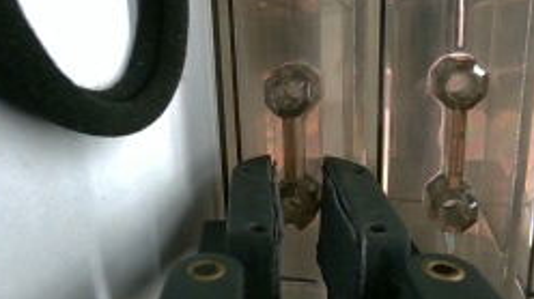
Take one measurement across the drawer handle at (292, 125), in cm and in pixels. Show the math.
Real span ≈ 3.2 cm
Opposite edges: (292, 63), (292, 224)
Span in pixels = 224 − 63 = 161 px
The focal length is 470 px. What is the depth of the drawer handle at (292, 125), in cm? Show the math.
Depth = focal length × real span / span in pixels = 470 × 3.2 / 161 = 9.3 cm
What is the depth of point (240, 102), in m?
0.109
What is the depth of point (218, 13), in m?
0.106
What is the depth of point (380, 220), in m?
0.074
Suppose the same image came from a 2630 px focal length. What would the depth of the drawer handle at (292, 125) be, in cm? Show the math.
Depth = focal length × real span / span in pixels = 2630 × 3.2 / 161 = 52.3 cm
